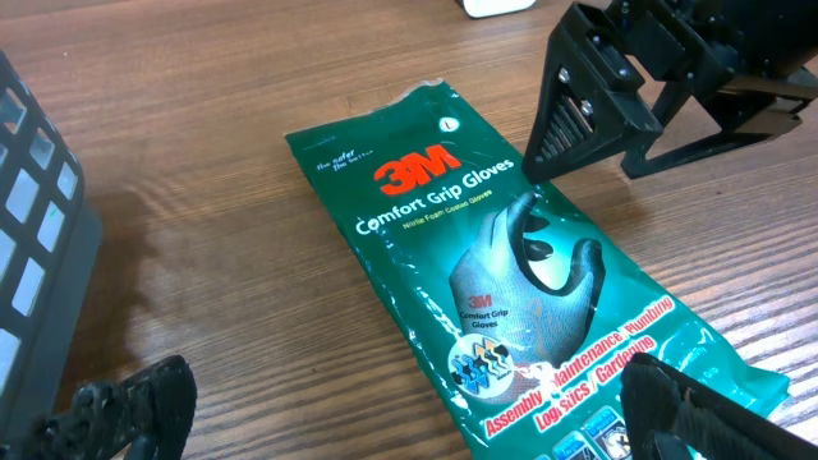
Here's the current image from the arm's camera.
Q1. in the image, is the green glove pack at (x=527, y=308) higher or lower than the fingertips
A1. The green glove pack at (x=527, y=308) is higher in the image.

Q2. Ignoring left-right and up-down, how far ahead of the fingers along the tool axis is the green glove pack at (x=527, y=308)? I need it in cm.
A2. The green glove pack at (x=527, y=308): 10.5 centimeters.

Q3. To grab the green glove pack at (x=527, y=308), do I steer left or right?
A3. Should be right.

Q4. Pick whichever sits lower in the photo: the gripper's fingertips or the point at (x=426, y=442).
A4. In the photo, the point at (x=426, y=442) appears lower than the gripper's fingertips.

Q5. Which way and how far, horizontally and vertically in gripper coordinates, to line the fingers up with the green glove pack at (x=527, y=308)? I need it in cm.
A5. It's 6.1 centimeters right and 5.9 centimeters down in the gripper's frame.

